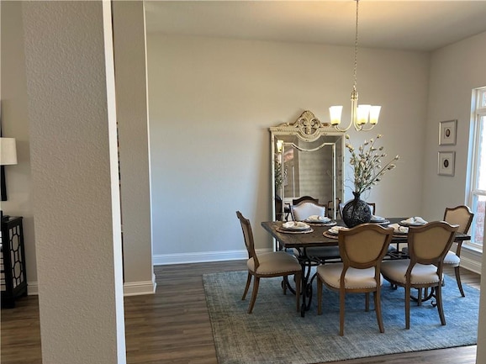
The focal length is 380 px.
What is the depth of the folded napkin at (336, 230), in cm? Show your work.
Opposite edges: (327, 231), (347, 229)
Real size ≈ 18.9 cm
Apparent size = √((347 - 327)² + (231 - 229)²) = 20 px
Depth = focal length × real size / apparent size = 380 × 18.9 / 20 = 359.1 cm
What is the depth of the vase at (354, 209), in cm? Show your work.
Opposite edges: (354, 191), (354, 226)
Real size ≈ 34.3 cm
Apparent size = 226 - 191 = 35 px
Depth = focal length × real size / apparent size = 380 × 34.3 / 35 = 372.4 cm
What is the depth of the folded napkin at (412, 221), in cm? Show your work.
Opposite edges: (400, 221), (427, 221)
Real size ≈ 27.0 cm
Apparent size = 427 - 400 = 27 px
Depth = focal length × real size / apparent size = 380 × 27.0 / 27 = 380.0 cm
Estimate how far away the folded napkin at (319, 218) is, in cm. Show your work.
Opposite edges: (306, 219), (330, 219)
Real size ≈ 26.3 cm
Apparent size = 330 - 306 = 24 px
Depth = focal length × real size / apparent size = 380 × 26.3 / 24 = 416.4 cm
